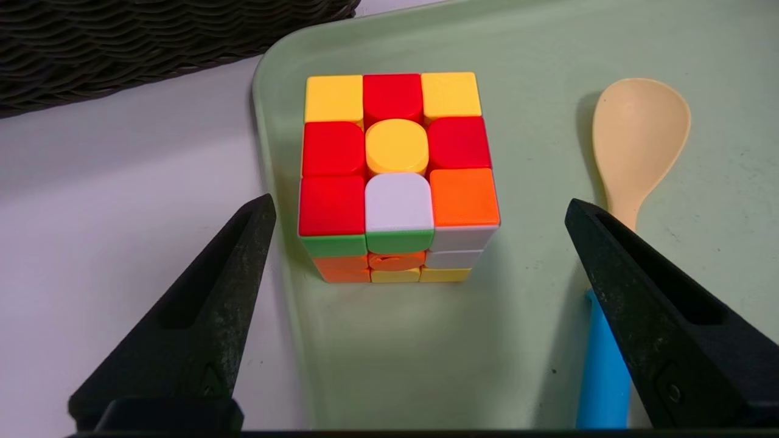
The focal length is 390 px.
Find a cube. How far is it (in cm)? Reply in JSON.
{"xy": [398, 213], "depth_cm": 10.7}
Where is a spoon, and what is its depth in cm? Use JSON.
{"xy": [642, 110], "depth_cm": 17.8}
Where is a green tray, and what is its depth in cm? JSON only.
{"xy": [447, 356], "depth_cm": 14.6}
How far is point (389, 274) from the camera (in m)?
0.144
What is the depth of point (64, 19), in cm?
14.6
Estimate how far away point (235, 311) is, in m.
0.089
